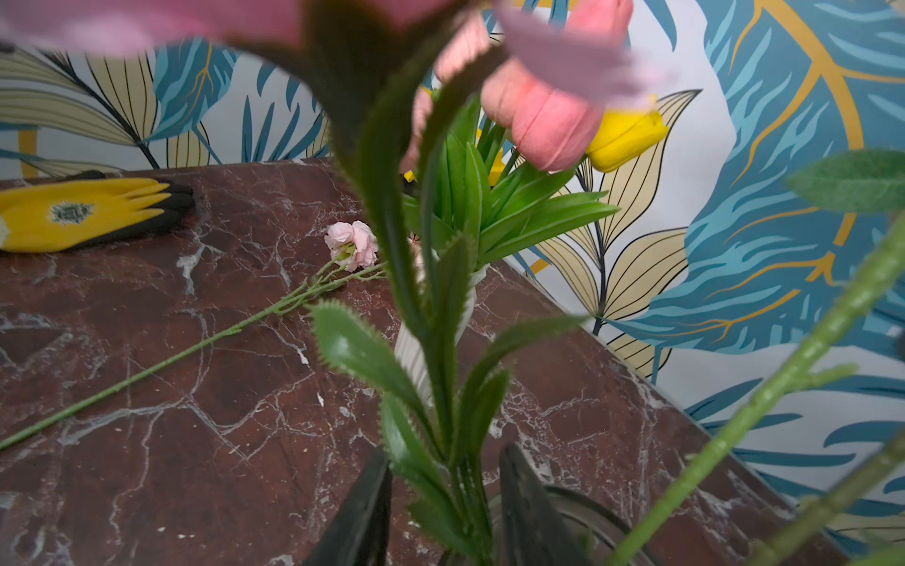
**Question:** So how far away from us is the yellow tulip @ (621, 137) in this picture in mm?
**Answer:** about 186 mm

